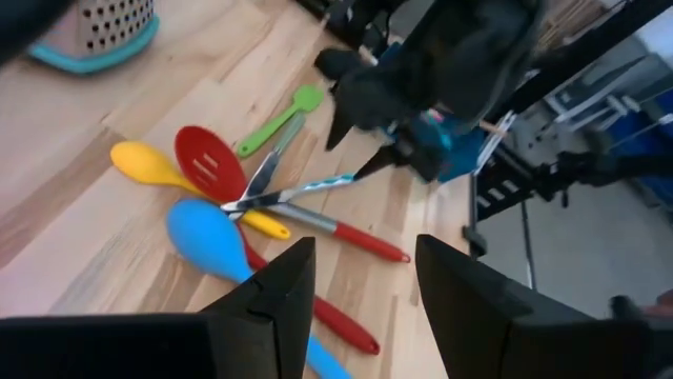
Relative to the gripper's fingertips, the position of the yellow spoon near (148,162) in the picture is higher.
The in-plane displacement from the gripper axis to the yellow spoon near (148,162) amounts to 205 millimetres to the left and 33 millimetres down.
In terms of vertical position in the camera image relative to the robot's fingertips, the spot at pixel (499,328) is further down.
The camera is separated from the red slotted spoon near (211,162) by 369 millimetres.
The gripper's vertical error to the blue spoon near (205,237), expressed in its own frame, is 96 millimetres down.
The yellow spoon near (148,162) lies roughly 316 millimetres from the fingertips.
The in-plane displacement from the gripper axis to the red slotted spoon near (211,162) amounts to 149 millimetres to the left and 39 millimetres down.
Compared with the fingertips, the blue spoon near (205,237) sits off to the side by 139 millimetres to the left.
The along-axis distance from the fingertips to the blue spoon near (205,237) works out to 195 millimetres.
